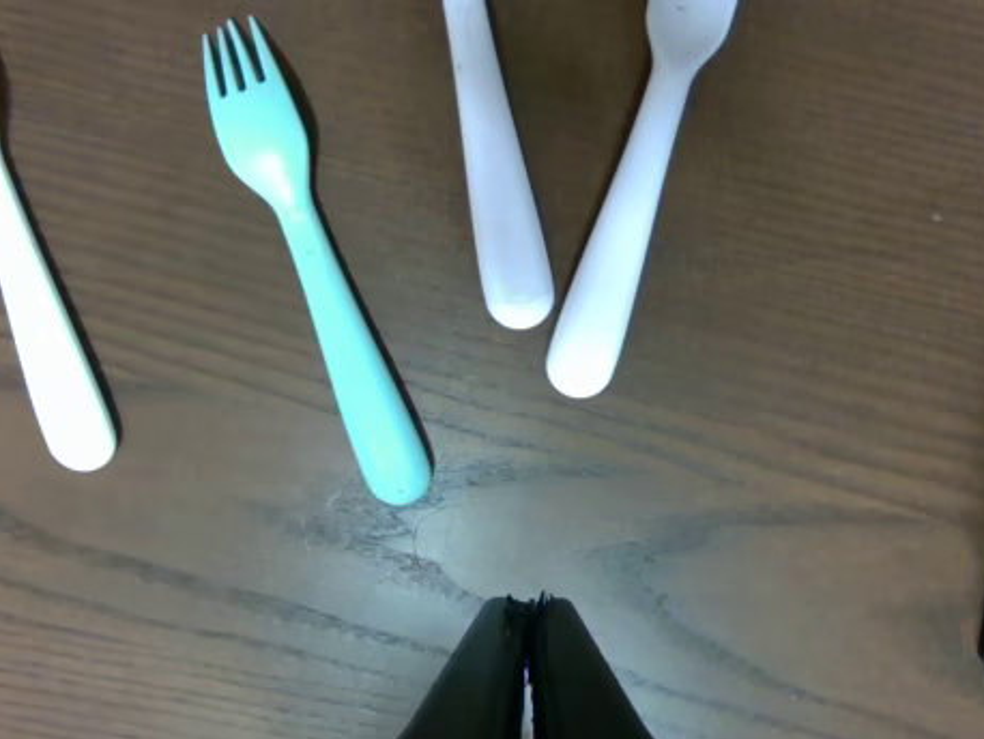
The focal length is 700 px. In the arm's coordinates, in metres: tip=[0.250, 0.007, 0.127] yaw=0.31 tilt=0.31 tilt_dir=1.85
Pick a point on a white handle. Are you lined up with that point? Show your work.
White handle: pixel (510, 248)
Where the gripper would land: (511, 428)
Error right in the picture ~ -0.001 m
Error up in the picture ~ 0.059 m
Picture right, in the arm's axes = (cos(yaw), sin(yaw)) = (cos(0.31), sin(0.31)) = (0.952, 0.305)
Picture up, in the arm's axes = (-sin(yaw), cos(yaw)) = (-0.305, 0.952)
Move = error right * picture right + error up * picture up = -0.001 * (0.952, 0.305) + 0.059 * (-0.305, 0.952) = (-0.019, 0.056) m
Goal = tip + move = (0.250, 0.007) + (-0.019, 0.056) = (0.231, 0.063) m
Distance to move = sqrt((-0.019)**2 + 0.056**2) = 0.059 m
Lined up (within 0.02 m)? 0.059 >= 0.02, so no
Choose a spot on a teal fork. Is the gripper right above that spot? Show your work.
Teal fork: pixel (258, 125)
Where the gripper would land: (511, 428)
Error right in the picture ~ -0.076 m
Error up in the picture ~ 0.094 m
Picture right, in the arm's axes = (cos(yaw), sin(yaw)) = (cos(0.31), sin(0.31)) = (0.952, 0.305)
Picture up, in the arm's axes = (-sin(yaw), cos(yaw)) = (-0.305, 0.952)
Move = error right * picture right + error up * picture up = -0.076 * (0.952, 0.305) + 0.094 * (-0.305, 0.952) = (-0.101, 0.066) m
Goal = tip + move = (0.250, 0.007) + (-0.101, 0.066) = (0.149, 0.073) m
Distance to move = sqrt((-0.101)**2 + 0.066**2) = 0.121 m
Lined up (within 0.02 m)? 0.121 >= 0.02, so no
